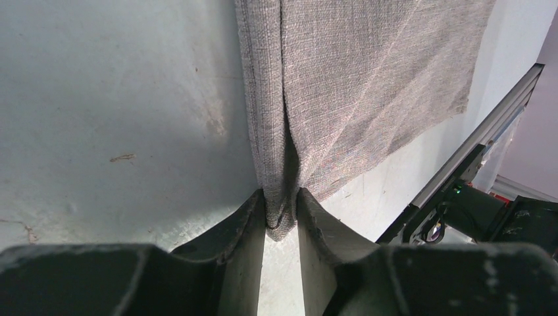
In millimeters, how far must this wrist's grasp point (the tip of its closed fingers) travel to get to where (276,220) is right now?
15

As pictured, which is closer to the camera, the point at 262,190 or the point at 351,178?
the point at 262,190

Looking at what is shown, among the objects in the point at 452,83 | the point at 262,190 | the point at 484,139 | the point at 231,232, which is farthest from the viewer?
the point at 484,139

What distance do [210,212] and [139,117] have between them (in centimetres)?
5.8

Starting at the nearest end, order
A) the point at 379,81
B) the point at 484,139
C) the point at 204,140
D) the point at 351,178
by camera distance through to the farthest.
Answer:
the point at 204,140 → the point at 379,81 → the point at 351,178 → the point at 484,139

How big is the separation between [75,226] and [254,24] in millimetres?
96

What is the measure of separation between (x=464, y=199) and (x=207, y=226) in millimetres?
364

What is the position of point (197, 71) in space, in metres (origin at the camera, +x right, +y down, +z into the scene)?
(-0.030, -0.032, 0.102)

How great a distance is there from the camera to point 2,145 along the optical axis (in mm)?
76

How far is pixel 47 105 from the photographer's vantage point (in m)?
0.078

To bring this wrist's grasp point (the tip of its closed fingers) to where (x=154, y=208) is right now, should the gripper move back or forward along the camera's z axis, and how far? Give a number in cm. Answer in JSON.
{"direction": "back", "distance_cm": 3.6}

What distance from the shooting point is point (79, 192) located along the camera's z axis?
0.305ft

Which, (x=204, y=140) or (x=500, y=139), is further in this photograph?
(x=500, y=139)

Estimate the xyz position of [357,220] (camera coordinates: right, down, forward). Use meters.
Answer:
(0.068, 0.054, 0.250)

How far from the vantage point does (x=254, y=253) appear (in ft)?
0.370

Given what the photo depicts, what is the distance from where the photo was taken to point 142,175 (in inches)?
4.12

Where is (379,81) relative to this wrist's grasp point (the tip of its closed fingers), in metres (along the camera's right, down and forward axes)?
(0.063, -0.066, 0.024)

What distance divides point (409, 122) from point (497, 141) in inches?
14.39

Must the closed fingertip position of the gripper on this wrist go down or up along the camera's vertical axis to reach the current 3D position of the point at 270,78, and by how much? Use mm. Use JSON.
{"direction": "up", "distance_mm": 51}

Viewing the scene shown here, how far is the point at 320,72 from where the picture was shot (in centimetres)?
13.6

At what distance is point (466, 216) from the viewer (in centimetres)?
36.4

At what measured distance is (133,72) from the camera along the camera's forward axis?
89mm

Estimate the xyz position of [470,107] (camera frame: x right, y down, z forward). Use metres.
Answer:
(0.224, -0.061, 0.330)

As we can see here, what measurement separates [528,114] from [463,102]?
1.326 ft

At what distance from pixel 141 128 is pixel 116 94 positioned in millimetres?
14

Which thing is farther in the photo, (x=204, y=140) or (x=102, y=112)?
(x=204, y=140)

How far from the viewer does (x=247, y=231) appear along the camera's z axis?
88 millimetres
